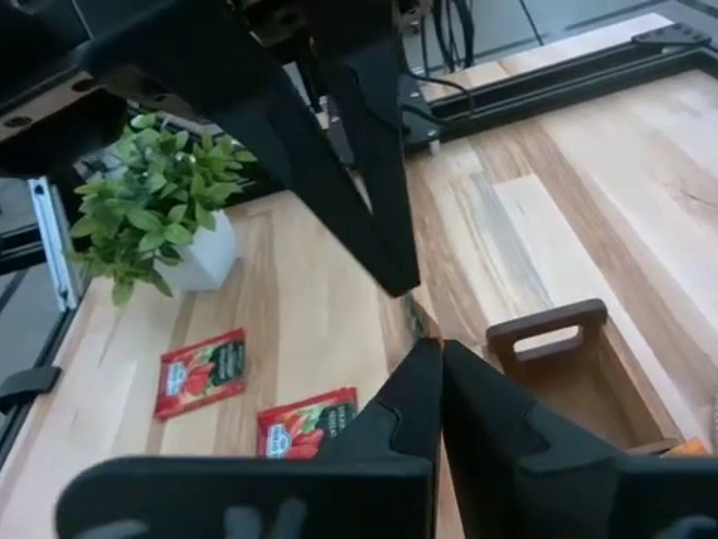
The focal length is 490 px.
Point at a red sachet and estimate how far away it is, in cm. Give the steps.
Pixel: (202, 369)
Edge pixels: (159, 388), (242, 359)
Size in the image = √((242 - 159)² + (388 - 359)²) = 88 px
Physical size ≈ 7.4 cm
Depth = focal length × physical size / size in the image = 490 × 7.4 / 88 = 41.2 cm
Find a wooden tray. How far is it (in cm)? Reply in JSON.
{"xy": [575, 372], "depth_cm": 30.3}
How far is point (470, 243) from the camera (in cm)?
43.1
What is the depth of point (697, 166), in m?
0.43
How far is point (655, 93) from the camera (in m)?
0.53
